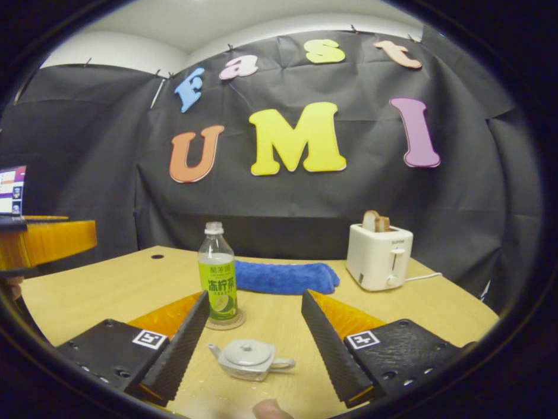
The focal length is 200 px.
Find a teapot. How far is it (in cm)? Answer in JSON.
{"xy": [249, 358], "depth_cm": 16.1}
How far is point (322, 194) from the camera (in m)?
0.63
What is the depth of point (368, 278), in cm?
39.3
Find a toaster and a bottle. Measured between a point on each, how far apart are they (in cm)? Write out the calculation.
Toaster: pixel (378, 261), depth ≈ 36.8 cm
Bottle: pixel (217, 273), depth ≈ 29.0 cm
Offset in the image plane ≈ 33.7 cm
Depth offset = 36.8 - 29.0 = 7.8 cm
Total distance = √(offset in the image plane² + depth offset²) = √(33.7² + 7.8²) = 34.6 cm
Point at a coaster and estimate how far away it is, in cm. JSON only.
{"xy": [227, 323], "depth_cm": 31.5}
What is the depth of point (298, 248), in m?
0.71
